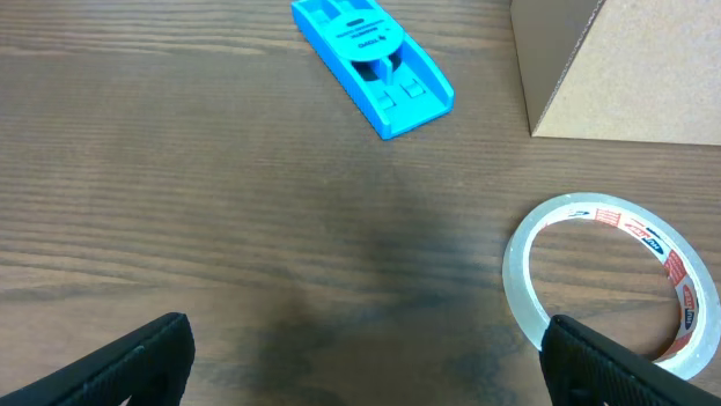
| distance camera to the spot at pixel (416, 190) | 0.21 metres |
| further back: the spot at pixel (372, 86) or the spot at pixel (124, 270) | the spot at pixel (372, 86) |
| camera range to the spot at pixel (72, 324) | 0.18 metres |
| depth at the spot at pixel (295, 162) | 0.23 metres |
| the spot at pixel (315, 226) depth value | 0.21 metres |
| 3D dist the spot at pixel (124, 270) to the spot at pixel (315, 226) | 0.10 metres |
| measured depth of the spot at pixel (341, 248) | 0.20 metres |
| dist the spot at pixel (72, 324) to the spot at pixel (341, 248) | 0.14 metres |
